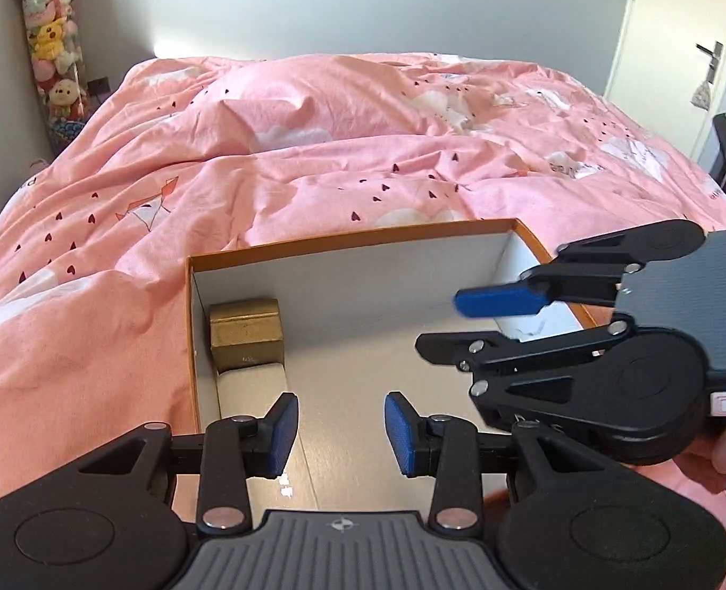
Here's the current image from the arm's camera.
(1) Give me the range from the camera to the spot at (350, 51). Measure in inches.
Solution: Seen from the camera, the spot at (350, 51) lies at a depth of 68.4 inches.
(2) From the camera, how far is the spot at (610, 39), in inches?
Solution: Along the camera's viewing axis, the spot at (610, 39) is 68.9 inches out.
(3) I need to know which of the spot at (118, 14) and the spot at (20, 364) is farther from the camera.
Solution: Looking at the spot at (118, 14) and the spot at (20, 364), the one further back is the spot at (118, 14).
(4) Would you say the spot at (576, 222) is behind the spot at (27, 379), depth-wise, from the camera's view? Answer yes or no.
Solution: yes
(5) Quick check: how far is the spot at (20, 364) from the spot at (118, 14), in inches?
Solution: Going straight from the spot at (20, 364) to the spot at (118, 14) covers 79.0 inches.
